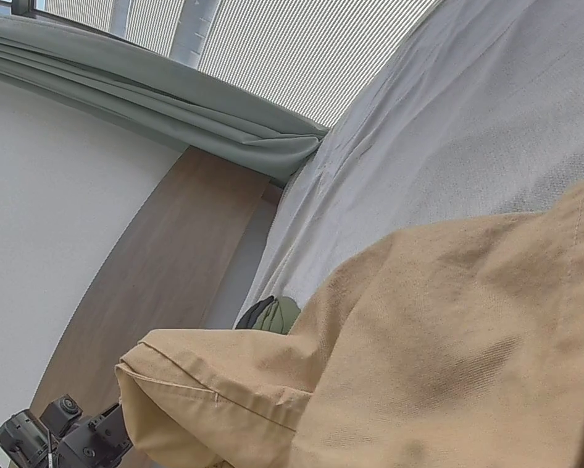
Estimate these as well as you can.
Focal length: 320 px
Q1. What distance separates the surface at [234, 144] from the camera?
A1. About 1301 mm.

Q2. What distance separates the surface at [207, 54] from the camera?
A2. About 1218 mm.

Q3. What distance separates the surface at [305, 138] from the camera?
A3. About 1270 mm.

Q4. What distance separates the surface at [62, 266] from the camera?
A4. About 978 mm.

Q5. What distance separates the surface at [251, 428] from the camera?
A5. About 189 mm.

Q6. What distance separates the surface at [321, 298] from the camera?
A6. About 255 mm.

